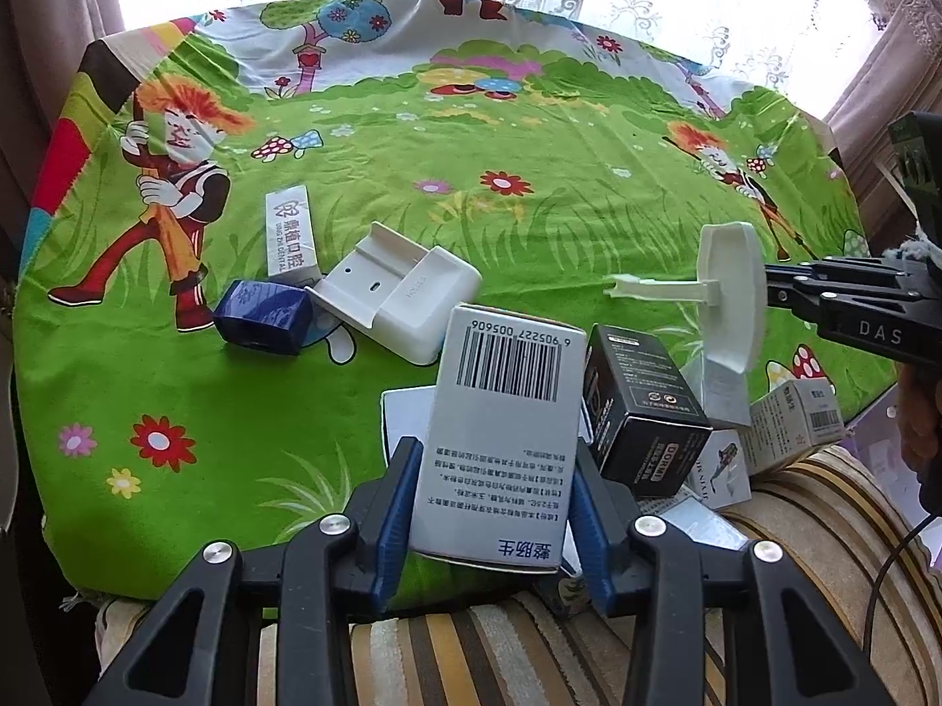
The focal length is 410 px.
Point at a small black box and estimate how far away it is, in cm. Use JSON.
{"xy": [649, 424], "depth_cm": 14.0}
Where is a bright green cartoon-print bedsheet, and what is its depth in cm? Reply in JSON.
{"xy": [564, 155], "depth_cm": 34.9}
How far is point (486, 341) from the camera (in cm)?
10.9
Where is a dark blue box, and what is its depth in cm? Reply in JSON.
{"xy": [269, 316], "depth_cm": 18.4}
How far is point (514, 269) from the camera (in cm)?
26.0
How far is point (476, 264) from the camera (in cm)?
25.4
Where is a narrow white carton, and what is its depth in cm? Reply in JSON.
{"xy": [502, 433], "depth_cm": 10.1}
